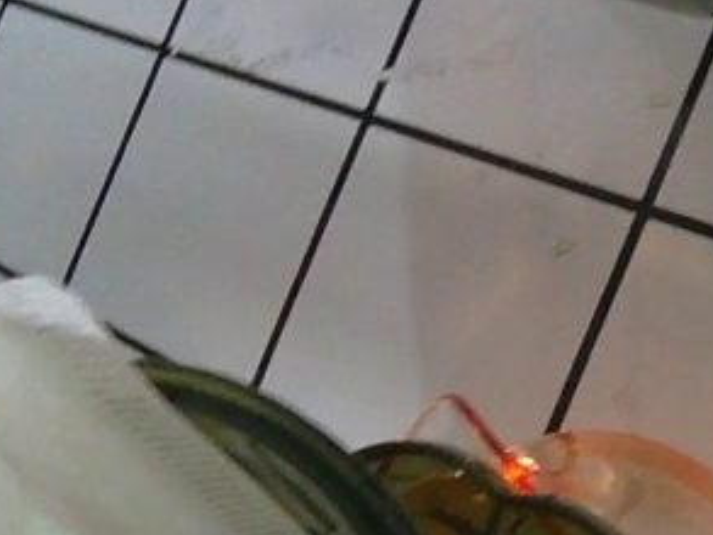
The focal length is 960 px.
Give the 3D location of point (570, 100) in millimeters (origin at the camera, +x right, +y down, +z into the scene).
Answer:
(62, -48, 273)

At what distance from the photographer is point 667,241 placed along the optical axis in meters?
0.25

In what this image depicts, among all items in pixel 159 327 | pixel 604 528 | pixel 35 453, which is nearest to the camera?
pixel 35 453

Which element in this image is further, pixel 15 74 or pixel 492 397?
pixel 15 74

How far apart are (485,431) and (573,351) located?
0.110ft

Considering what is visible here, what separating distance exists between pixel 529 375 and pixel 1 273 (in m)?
0.23

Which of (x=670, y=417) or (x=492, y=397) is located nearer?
(x=670, y=417)

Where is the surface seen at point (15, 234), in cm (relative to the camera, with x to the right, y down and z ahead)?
(-12.9, -1.2, 39.5)

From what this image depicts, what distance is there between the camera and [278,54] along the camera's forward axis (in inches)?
13.36

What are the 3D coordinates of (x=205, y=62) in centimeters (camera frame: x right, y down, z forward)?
(-5.2, -7.3, 35.8)

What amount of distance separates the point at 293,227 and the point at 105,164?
3.69 inches

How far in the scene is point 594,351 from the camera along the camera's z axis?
25.2 centimetres

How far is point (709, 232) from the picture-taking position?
241 millimetres

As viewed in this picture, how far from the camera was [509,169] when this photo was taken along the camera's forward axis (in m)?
0.28

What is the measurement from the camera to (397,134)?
0.997 feet

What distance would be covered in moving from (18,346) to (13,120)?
1.102 feet

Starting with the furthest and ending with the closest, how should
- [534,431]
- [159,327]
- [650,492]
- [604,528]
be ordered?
[159,327] > [534,431] > [650,492] > [604,528]

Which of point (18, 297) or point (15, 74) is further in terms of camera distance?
point (15, 74)

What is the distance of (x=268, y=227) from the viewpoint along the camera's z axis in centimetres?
32.5

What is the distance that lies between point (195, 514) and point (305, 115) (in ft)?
0.77

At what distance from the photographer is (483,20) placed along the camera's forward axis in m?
0.29

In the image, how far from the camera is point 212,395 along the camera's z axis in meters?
0.10

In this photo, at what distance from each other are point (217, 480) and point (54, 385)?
19 mm
